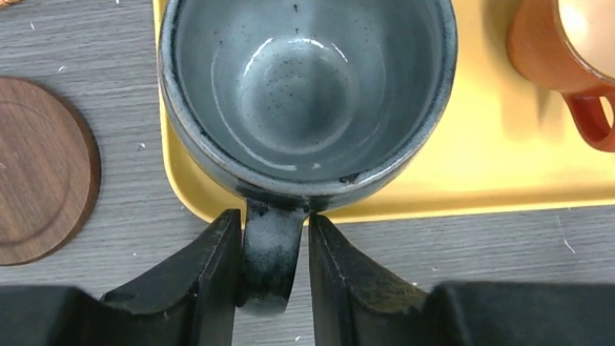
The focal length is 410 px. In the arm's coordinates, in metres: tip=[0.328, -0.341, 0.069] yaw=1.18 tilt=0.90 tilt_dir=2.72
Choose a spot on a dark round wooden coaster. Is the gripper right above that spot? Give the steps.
Dark round wooden coaster: at (20, 155)
Where the gripper would land: (272, 219)
Offset right in the image ≈ -0.119 m
Offset up in the image ≈ 0.026 m
Image right, in the arm's axes = (cos(yaw), sin(yaw)) = (cos(1.18), sin(1.18)) = (0.381, 0.925)
Image up, in the arm's axes = (-sin(yaw), cos(yaw)) = (-0.925, 0.381)
Move = offset right × image right + offset up × image up = -0.119 × (0.381, 0.925) + 0.026 × (-0.925, 0.381) = (-0.069, -0.100) m
Target = tip + move = (0.328, -0.341) + (-0.069, -0.100) = (0.259, -0.441) m
Length of the move = √((-0.069)² + (-0.100)²) = 0.121 m
Lined up (within 0.02 m)? 0.121 ≥ 0.02, so no
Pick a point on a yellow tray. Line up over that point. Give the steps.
Yellow tray: at (504, 150)
Where the gripper would land: (272, 219)
Offset right in the image ≈ 0.111 m
Offset up in the image ≈ 0.029 m
Image right, in the arm's axes = (cos(yaw), sin(yaw)) = (cos(1.18), sin(1.18)) = (0.381, 0.925)
Image up, in the arm's axes = (-sin(yaw), cos(yaw)) = (-0.925, 0.381)
Move = offset right × image right + offset up × image up = 0.111 × (0.381, 0.925) + 0.029 × (-0.925, 0.381) = (0.015, 0.114) m
Target = tip + move = (0.328, -0.341) + (0.015, 0.114) = (0.343, -0.227) m
Length of the move = √(0.015² + 0.114²) = 0.115 m
Lined up before moving (within 0.02 m)? 0.115 ≥ 0.02, so no
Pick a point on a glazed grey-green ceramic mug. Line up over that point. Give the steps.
Glazed grey-green ceramic mug: at (307, 42)
Where the gripper would land: (272, 219)
Offset right in the image ≈ 0.011 m
Offset up in the image ≈ 0.062 m
Image right, in the arm's axes = (cos(yaw), sin(yaw)) = (cos(1.18), sin(1.18)) = (0.381, 0.925)
Image up, in the arm's axes = (-sin(yaw), cos(yaw)) = (-0.925, 0.381)
Move = offset right × image right + offset up × image up = 0.011 × (0.381, 0.925) + 0.062 × (-0.925, 0.381) = (-0.053, 0.034) m
Target = tip + move = (0.328, -0.341) + (-0.053, 0.034) = (0.275, -0.307) m
Length of the move = √((-0.053)² + 0.034²) = 0.063 m
Lined up before moving (within 0.02 m)? 0.063 ≥ 0.02, so no
